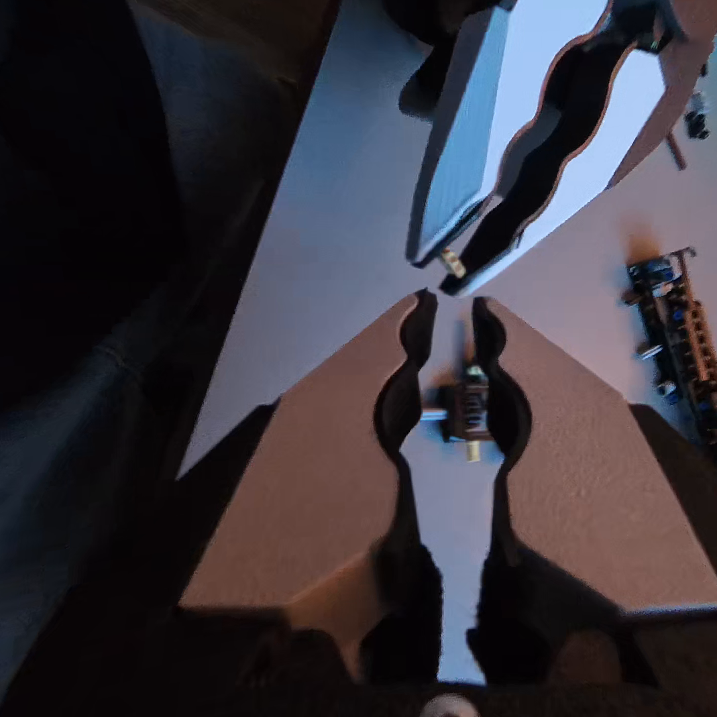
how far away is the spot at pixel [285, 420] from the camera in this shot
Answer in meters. 0.096m.
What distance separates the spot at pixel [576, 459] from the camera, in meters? 0.079m.
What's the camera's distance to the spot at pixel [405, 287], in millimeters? 226mm.
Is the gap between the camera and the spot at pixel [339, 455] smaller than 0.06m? No.
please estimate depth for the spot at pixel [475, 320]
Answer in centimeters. 13.5cm.
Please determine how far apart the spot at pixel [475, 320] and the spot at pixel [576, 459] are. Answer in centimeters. 6.2cm.
